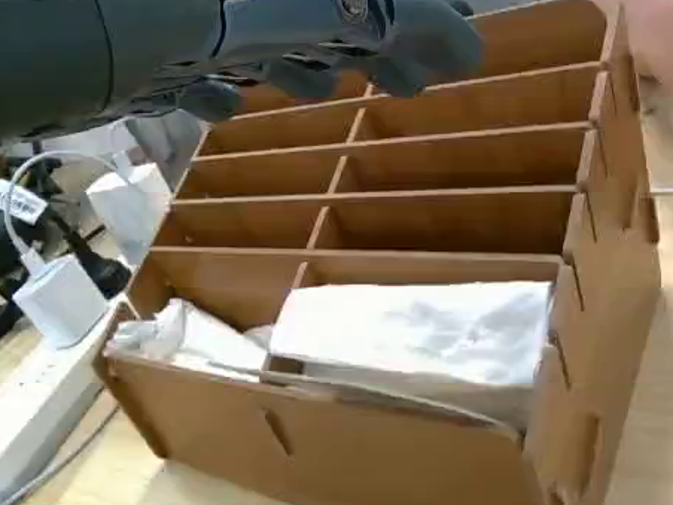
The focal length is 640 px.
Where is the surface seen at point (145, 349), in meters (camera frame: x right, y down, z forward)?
(-0.080, 0.040, 0.266)

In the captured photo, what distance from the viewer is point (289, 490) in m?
0.25

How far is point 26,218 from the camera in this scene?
378mm

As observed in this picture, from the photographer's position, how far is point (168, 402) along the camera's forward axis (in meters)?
0.25

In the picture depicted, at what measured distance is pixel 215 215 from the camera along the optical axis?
0.921 ft

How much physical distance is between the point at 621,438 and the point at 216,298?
0.17 metres

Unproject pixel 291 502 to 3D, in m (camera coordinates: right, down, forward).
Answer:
(-0.019, 0.101, 0.259)

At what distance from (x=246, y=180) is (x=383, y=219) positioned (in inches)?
3.09

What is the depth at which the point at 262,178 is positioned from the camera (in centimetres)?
28.2

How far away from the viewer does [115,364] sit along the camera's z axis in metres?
0.26

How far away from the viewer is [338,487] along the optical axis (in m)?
0.23

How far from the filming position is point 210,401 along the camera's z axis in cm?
23.0

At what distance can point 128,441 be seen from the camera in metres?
0.32

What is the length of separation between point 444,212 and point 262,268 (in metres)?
0.07

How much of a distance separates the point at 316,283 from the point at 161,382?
0.07 metres

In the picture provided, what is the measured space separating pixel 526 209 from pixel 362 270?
58 mm

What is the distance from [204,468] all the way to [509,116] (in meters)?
0.20

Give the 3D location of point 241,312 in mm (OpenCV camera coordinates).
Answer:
(-41, 26, 276)
